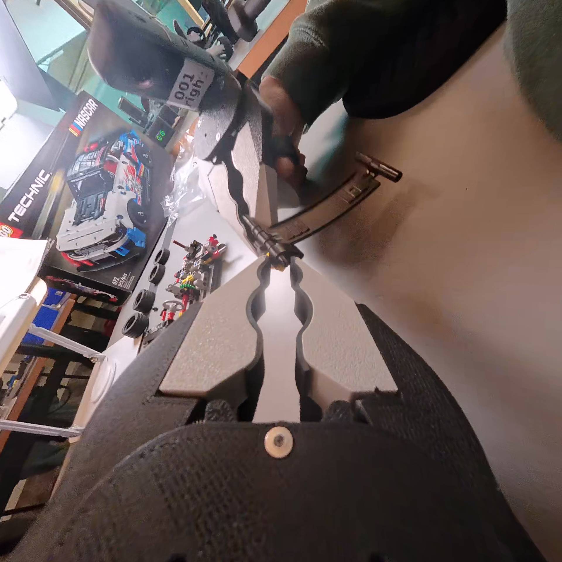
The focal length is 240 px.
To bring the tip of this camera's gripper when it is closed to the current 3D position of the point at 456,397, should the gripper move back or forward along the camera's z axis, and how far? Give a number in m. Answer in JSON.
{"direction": "back", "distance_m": 0.034}

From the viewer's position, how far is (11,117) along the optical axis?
50.8 centimetres

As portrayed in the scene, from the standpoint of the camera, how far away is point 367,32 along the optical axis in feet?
0.699

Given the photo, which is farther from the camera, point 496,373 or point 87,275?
point 87,275

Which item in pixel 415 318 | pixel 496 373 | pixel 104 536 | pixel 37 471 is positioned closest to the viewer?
pixel 104 536

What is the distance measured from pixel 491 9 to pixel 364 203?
0.173 metres

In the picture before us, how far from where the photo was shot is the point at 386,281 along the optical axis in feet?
0.546

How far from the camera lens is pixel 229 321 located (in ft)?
0.284

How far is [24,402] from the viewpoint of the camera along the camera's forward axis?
3.647 ft

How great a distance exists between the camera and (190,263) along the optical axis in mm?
350

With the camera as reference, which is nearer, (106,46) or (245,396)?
(245,396)

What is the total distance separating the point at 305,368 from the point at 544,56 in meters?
0.210

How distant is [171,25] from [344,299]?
587.3 cm

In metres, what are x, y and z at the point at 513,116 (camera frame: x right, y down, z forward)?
(0.152, -0.108, 0.154)

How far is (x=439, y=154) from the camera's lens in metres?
0.179

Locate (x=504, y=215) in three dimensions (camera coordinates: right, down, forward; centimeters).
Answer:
(12.9, -3.8, 13.6)

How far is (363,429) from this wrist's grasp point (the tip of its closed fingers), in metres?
0.112

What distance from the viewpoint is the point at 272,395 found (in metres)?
0.191

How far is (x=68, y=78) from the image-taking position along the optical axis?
11.220ft

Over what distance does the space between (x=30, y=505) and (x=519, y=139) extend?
2.972 metres

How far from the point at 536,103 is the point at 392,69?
0.133 metres

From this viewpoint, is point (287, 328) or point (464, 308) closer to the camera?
point (464, 308)

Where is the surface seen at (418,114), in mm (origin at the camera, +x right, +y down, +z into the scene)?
(122, -147, 209)

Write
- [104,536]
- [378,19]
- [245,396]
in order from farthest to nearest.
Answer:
[378,19], [245,396], [104,536]

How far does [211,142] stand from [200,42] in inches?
28.17

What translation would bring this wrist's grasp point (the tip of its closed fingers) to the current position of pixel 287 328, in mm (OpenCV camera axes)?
(5, 56, 57)

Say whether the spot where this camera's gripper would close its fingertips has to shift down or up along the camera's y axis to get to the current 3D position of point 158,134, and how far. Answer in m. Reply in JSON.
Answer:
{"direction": "up", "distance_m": 0.467}
